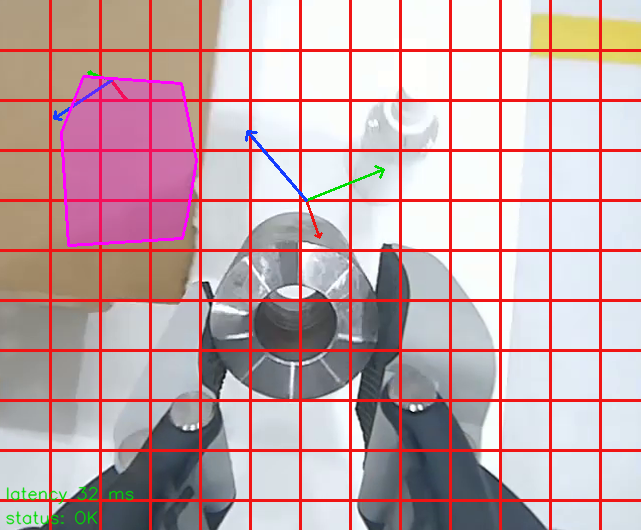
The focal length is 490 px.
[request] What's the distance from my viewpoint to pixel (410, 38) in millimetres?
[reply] 370 mm
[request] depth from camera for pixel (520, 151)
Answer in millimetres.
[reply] 359 mm
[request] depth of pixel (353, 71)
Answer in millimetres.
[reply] 368 mm
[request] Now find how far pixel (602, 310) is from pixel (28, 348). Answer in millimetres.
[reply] 897 mm
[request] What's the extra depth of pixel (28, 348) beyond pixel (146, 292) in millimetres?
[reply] 169 mm
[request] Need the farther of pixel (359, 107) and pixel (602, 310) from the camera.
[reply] pixel (602, 310)
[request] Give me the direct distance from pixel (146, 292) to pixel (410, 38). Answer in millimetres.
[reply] 294 mm
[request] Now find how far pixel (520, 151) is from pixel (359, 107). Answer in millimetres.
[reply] 124 mm
